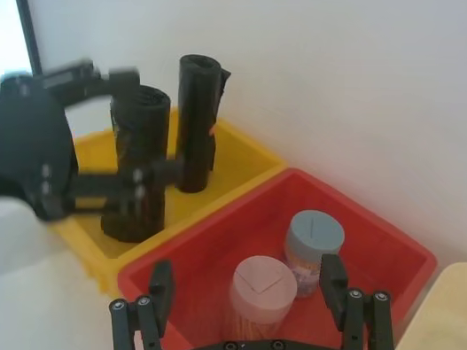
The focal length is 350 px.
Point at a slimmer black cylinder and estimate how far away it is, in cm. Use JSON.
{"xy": [198, 114], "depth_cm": 37.1}
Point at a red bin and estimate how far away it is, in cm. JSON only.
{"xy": [391, 245], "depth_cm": 34.3}
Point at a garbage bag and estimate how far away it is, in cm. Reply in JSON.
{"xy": [138, 144], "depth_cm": 29.3}
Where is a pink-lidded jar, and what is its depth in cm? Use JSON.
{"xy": [263, 285], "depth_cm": 26.0}
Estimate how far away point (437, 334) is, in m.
0.341
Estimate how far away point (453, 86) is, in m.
0.289
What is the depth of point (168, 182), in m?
0.167
